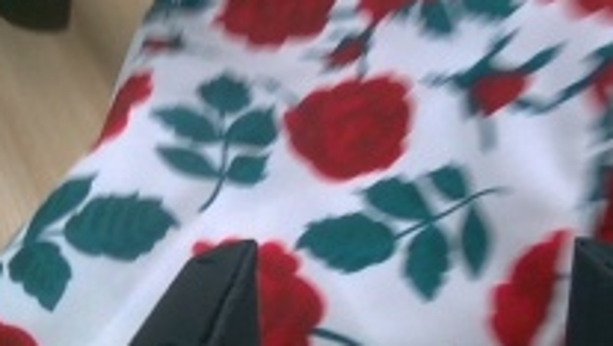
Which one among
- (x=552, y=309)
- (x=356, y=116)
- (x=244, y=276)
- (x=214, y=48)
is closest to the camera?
(x=244, y=276)

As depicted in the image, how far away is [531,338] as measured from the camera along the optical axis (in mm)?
137

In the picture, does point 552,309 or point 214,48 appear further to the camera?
point 214,48

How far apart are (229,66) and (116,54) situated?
44 millimetres

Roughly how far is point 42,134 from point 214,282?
143 millimetres

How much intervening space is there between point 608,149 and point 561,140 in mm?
13

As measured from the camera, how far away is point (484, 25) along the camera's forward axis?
196 millimetres

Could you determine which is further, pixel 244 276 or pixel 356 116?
pixel 356 116

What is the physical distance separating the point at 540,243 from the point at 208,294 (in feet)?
0.326

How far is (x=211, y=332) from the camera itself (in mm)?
75

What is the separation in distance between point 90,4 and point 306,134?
0.346ft

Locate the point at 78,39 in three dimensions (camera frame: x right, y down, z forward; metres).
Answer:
(-0.077, -0.044, 0.231)

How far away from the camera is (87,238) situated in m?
0.143

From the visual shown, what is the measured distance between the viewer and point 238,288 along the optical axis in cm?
8.8

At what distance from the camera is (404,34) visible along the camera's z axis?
0.200 meters

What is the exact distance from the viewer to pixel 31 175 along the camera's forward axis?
20.3 cm

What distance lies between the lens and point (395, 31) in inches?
7.94

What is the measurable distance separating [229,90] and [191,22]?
34 mm

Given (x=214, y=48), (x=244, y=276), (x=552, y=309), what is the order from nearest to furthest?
(x=244, y=276) → (x=552, y=309) → (x=214, y=48)

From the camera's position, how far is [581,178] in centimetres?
16.3

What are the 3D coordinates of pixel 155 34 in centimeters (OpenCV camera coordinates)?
(-4.7, -4.3, 21.3)

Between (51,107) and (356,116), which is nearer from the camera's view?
(356,116)

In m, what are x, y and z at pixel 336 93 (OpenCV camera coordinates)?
(0.009, -0.023, 0.191)
